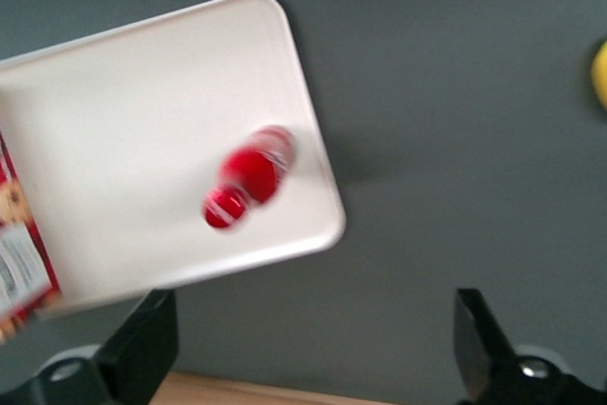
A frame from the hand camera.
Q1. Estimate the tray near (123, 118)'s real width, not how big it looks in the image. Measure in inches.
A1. About 11.9 inches.

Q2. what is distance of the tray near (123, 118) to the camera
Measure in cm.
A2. About 48.5 centimetres.

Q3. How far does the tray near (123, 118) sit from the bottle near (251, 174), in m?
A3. About 0.196 metres.

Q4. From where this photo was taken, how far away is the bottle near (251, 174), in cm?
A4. About 36.4 centimetres.

